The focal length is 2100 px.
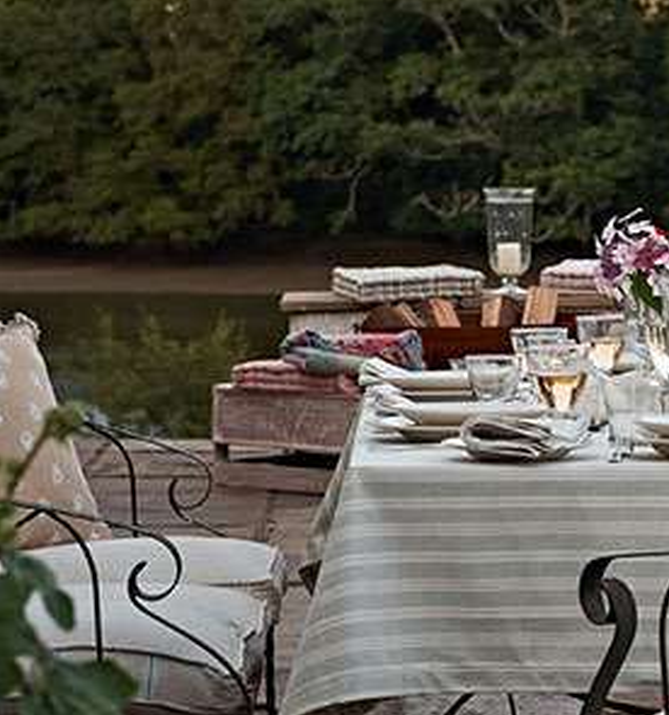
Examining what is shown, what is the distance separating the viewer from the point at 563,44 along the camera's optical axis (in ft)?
47.1

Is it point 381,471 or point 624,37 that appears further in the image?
point 624,37

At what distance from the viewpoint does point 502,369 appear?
3.14m

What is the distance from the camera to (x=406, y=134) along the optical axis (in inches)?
568

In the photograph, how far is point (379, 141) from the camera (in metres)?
14.4

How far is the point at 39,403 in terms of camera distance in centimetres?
341

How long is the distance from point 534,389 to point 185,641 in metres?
0.72

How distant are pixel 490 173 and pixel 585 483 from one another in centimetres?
1217

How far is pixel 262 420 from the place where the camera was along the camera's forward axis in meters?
7.00

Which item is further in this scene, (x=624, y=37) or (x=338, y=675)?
(x=624, y=37)

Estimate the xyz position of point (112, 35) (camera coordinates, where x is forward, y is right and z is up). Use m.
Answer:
(14.43, -1.50, 2.19)

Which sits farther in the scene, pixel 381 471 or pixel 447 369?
pixel 447 369

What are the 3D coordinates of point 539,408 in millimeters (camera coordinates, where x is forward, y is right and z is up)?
(3056, 299, -74)

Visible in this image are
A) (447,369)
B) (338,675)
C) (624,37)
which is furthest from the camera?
(624,37)

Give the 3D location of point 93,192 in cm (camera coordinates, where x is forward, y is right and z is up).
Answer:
(1467, -166, 114)

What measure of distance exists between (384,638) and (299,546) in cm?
304

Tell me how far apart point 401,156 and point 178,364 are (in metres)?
4.01

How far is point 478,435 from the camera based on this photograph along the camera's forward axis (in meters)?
2.72

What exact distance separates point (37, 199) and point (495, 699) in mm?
11090

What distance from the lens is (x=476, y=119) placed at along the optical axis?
1446 centimetres

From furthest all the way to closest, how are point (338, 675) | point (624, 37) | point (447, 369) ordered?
point (624, 37) → point (447, 369) → point (338, 675)

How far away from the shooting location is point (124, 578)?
10.1 ft

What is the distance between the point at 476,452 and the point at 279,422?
14.1 feet
